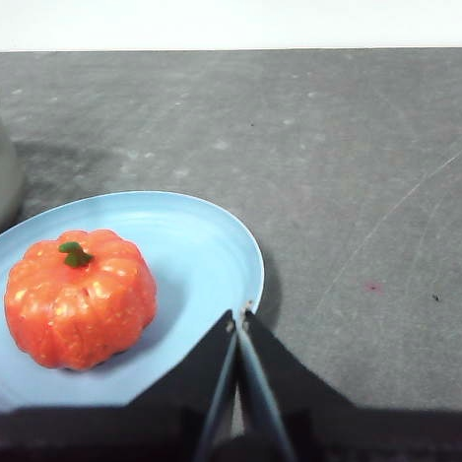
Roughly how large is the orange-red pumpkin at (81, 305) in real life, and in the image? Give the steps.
Real span ~ 7.4 cm
Edges: (49, 240), (108, 358)
Span in the image = sqrt((108 - 49)**2 + (358 - 240)**2) = 132 px
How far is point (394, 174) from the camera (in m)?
0.387
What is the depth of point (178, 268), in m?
0.308
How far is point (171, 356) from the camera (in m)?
0.251
